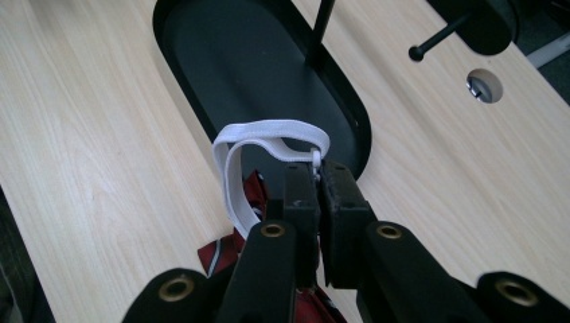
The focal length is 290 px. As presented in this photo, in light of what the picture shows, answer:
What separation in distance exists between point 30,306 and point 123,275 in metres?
0.07

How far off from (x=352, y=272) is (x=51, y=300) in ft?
0.96

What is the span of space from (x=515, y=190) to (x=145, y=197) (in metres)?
0.40

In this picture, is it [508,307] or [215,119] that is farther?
[215,119]

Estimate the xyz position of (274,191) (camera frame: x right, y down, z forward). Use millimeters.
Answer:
(-10, 31, 297)

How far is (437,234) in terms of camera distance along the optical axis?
305 mm

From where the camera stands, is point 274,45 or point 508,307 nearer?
point 508,307

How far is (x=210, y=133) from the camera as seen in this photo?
1.005ft

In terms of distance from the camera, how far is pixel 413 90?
35.3 cm

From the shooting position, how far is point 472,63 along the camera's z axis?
0.38 meters

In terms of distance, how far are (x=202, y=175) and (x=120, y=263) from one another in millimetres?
107

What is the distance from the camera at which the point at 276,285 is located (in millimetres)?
53

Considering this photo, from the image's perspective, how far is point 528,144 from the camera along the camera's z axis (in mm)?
351

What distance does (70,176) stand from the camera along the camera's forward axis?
27.9cm

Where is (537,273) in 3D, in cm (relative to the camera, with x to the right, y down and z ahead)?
(26.6, 11.9, 30.6)

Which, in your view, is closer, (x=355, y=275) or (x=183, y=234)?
(x=355, y=275)

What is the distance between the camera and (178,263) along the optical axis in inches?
10.58

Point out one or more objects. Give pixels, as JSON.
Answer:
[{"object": "bow tie", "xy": [223, 257]}]
